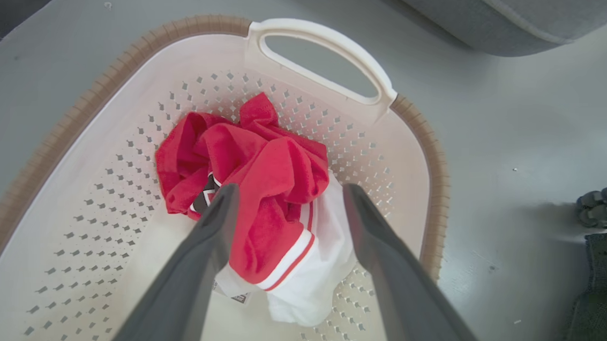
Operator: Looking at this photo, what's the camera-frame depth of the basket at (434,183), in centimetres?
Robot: Around 17.6 cm.
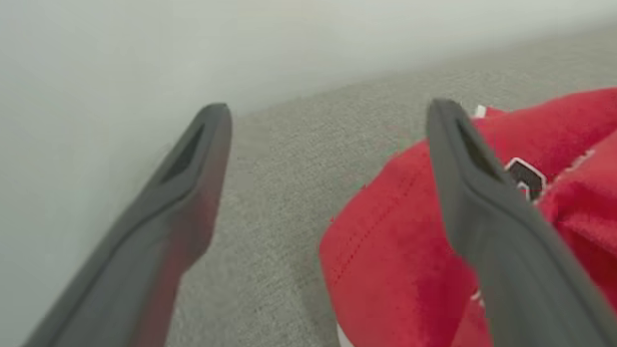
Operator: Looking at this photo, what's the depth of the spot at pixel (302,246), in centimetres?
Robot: Around 19.6 cm.
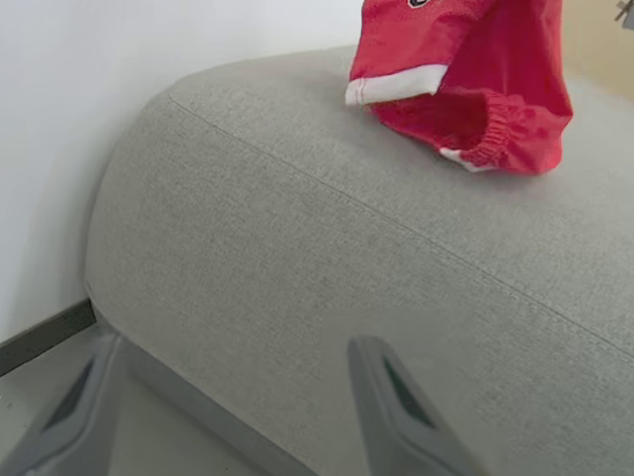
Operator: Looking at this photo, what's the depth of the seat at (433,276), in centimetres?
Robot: Around 39.6 cm.
